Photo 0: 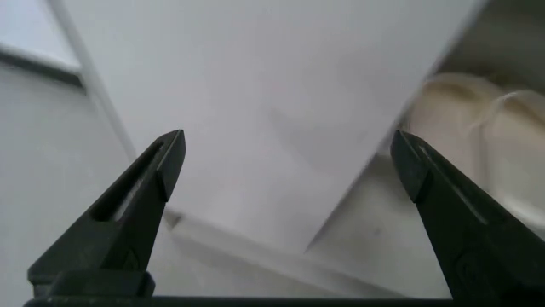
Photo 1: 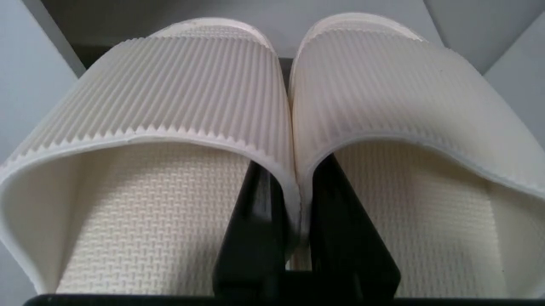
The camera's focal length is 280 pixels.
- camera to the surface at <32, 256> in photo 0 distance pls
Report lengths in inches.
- 16.3 inches.
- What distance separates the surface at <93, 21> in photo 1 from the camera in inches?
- 8.2 inches.
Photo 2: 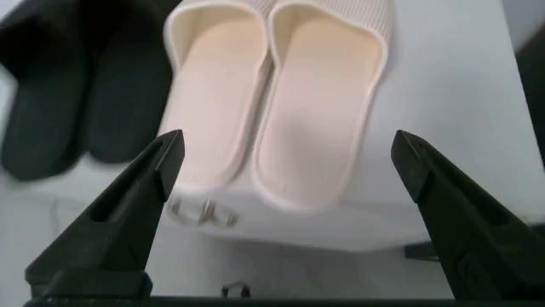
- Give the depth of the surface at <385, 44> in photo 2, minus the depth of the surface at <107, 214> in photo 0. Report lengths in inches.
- 6.8 inches.
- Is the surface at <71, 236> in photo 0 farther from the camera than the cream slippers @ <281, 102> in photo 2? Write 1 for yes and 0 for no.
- 0
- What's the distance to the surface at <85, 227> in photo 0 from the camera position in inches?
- 2.8 inches.
